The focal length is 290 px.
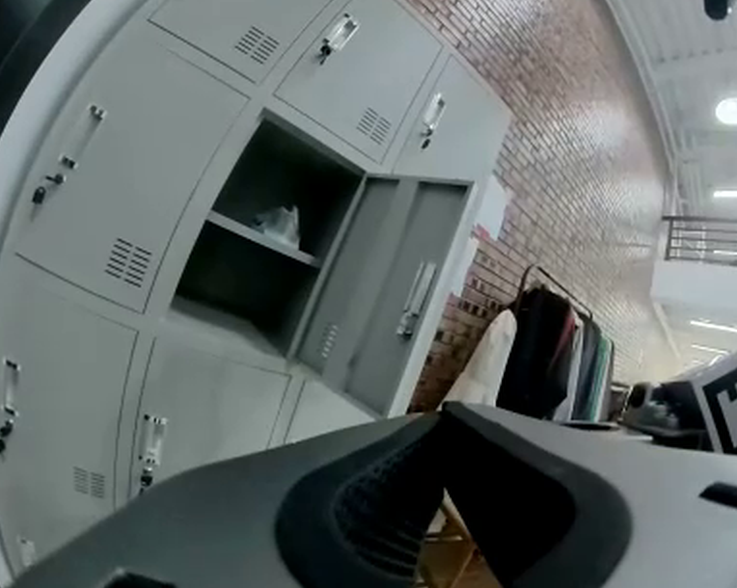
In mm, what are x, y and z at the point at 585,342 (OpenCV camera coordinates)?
(1007, 253, 1124)

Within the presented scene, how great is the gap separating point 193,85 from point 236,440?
0.668 metres

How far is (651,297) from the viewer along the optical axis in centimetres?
293.5

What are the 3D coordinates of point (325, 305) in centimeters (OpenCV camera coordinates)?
(-8.7, 2.3, 59.5)

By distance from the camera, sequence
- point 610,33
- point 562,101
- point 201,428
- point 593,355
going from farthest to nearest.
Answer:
point 610,33, point 562,101, point 593,355, point 201,428

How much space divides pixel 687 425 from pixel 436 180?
1.609 feet

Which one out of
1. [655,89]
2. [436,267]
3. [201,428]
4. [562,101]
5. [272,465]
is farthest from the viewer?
[655,89]

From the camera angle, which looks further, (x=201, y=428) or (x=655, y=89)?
(x=655, y=89)

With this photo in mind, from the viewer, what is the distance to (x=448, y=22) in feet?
3.362

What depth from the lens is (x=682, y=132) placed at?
8.143 feet

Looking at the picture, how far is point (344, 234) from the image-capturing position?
605mm

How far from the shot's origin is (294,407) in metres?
0.615

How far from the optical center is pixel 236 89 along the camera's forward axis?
18.16 inches

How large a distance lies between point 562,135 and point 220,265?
211.5cm

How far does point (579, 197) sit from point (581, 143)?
44.4 cm

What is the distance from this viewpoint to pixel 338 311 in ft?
1.848

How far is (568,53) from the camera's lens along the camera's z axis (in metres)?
1.437

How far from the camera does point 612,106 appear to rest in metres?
1.842

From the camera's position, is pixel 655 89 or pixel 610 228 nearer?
pixel 610 228

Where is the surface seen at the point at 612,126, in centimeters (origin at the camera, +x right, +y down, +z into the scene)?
(225.4, -161.2, 186.2)

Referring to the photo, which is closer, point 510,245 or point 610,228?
point 510,245

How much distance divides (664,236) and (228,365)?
17.938 ft

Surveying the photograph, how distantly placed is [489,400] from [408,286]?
31.35 inches
